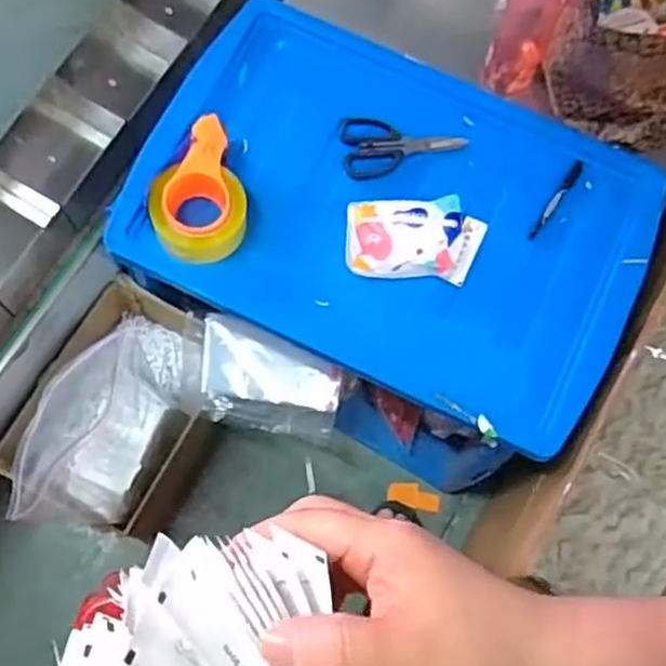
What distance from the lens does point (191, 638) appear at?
0.820 ft

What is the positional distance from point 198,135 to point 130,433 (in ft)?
1.333

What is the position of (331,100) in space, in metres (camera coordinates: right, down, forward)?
(-0.003, -0.314, 1.059)

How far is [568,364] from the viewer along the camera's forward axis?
95.1 cm

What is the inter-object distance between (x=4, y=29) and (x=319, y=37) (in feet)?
2.891

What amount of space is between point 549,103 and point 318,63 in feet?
1.101

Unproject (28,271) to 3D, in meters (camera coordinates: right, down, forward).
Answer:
(-0.428, -0.081, 1.037)

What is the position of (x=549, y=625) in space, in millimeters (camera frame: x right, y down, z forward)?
(78, 106, 257)

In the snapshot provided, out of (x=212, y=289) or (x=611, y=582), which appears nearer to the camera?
(x=212, y=289)

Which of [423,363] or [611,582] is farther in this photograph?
[611,582]

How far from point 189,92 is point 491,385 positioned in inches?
22.18

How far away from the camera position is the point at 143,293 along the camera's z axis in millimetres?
1233

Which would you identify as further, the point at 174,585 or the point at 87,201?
the point at 87,201

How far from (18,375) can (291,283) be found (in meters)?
0.443

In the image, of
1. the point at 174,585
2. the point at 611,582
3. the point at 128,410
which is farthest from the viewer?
the point at 611,582

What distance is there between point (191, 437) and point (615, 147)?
0.787 metres

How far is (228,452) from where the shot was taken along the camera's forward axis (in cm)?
123.9

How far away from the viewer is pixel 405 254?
0.938m

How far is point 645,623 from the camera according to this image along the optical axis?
10.47 inches

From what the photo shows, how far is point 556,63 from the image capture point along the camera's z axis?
1004mm

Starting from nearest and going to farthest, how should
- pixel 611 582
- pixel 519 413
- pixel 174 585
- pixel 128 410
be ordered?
pixel 174 585, pixel 519 413, pixel 128 410, pixel 611 582

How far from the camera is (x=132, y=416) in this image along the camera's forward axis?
1014 millimetres

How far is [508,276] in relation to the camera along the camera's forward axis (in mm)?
996
